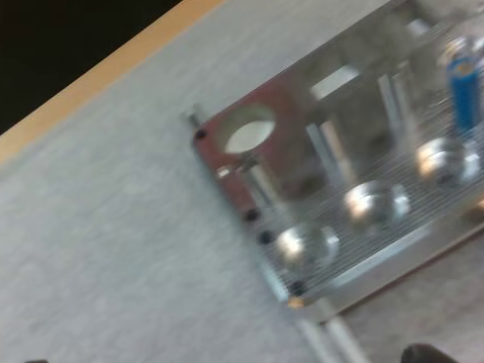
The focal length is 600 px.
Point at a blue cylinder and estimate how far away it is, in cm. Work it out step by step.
Location: (462, 70)
Edges: (461, 58), (471, 128)
Size in the image = √((471 − 461)² + (128 − 58)²) = 71 px
Physical size ≈ 4.6 cm
Depth = focal length × physical size / size in the image = 600 × 4.6 / 71 = 38.9 cm
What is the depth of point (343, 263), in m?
0.378
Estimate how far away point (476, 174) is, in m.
0.372
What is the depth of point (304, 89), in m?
0.465
